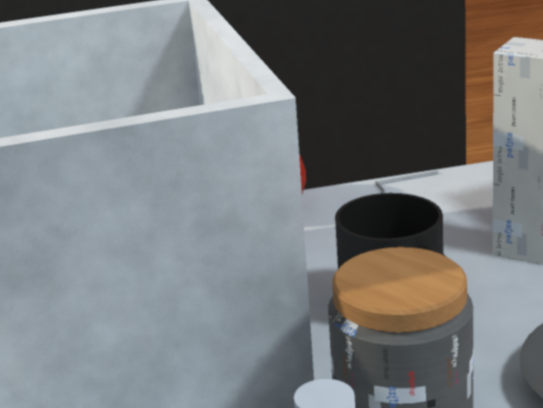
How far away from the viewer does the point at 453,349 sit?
692mm

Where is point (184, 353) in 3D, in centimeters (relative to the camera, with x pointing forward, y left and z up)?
(75.9, 5.6, -9.6)

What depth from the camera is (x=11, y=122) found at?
36.32 inches

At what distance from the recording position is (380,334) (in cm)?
68.4

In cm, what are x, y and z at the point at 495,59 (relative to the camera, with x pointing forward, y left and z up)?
(89.8, -17.1, 11.0)

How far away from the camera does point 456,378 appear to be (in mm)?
702

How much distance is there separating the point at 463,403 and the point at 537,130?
0.891 feet

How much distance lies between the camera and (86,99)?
36.67 inches

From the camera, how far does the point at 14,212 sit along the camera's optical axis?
2.260 feet

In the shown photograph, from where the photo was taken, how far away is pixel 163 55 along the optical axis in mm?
934

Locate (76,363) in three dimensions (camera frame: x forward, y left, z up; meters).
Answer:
(0.740, 0.122, -0.099)

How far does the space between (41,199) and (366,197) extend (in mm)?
301

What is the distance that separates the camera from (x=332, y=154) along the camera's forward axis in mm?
1486

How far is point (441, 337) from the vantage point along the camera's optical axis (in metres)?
0.68
